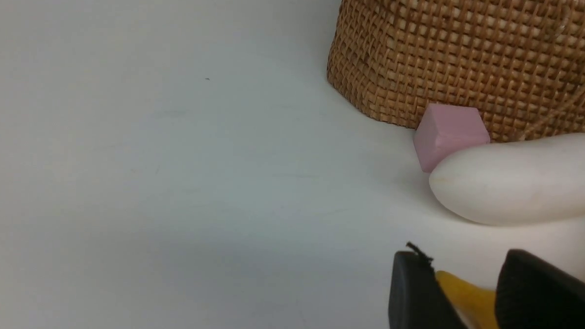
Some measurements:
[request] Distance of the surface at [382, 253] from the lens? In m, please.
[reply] around 0.250 m
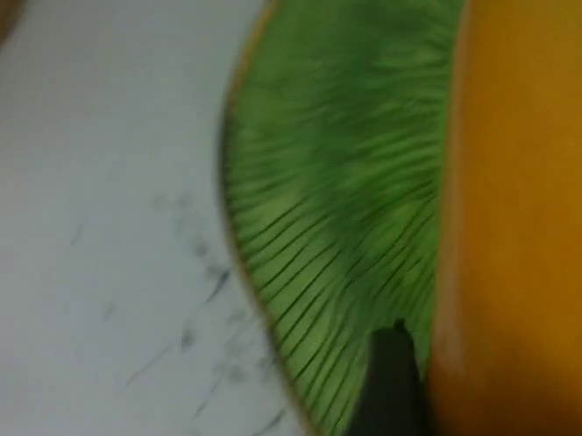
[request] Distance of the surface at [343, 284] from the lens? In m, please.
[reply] around 0.253 m
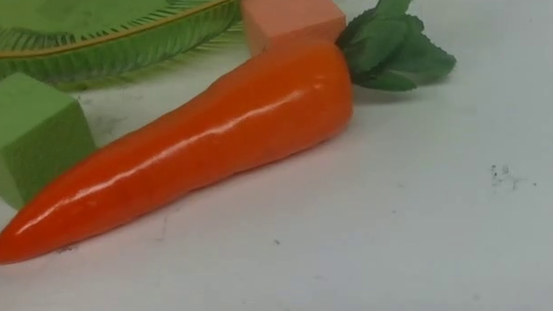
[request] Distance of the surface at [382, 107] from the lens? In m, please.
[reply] around 0.347 m
